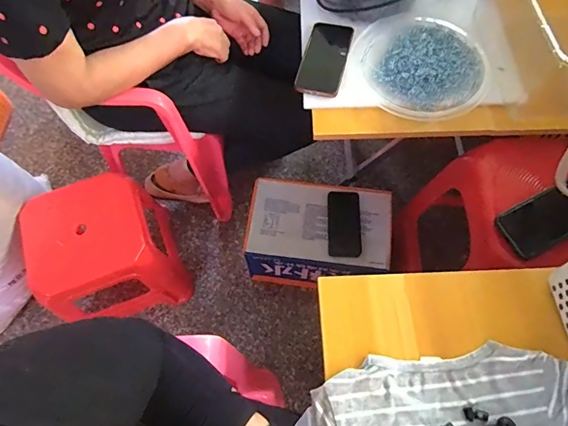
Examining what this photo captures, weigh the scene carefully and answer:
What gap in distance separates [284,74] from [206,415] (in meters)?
0.676

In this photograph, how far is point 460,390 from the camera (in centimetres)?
43.8

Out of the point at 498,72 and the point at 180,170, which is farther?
the point at 180,170

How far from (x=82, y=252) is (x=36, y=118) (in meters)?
0.762

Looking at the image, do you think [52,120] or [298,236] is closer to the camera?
[298,236]

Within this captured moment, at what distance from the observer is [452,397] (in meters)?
0.435

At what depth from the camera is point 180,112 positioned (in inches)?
30.71

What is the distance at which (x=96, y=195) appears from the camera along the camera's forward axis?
878 mm

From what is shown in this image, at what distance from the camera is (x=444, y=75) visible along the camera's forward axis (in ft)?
2.156

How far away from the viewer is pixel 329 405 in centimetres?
43.1

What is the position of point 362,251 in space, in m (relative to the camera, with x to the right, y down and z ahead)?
(0.176, 0.087, 0.876)

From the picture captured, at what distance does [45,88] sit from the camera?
60.9cm

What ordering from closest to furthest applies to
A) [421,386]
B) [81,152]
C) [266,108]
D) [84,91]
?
[421,386]
[84,91]
[266,108]
[81,152]

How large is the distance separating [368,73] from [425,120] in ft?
0.435

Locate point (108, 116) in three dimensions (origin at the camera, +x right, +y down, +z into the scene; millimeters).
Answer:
(-354, -195, 785)

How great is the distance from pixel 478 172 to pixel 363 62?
28.4 cm

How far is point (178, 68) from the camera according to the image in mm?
749

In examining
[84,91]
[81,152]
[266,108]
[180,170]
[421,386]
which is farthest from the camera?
[81,152]

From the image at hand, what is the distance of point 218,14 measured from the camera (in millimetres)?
816

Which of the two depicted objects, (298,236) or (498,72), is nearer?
(498,72)

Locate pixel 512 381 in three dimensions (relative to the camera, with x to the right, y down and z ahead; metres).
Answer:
(0.260, 0.192, 0.441)

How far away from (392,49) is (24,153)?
1198mm

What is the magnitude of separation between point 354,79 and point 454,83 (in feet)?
0.545
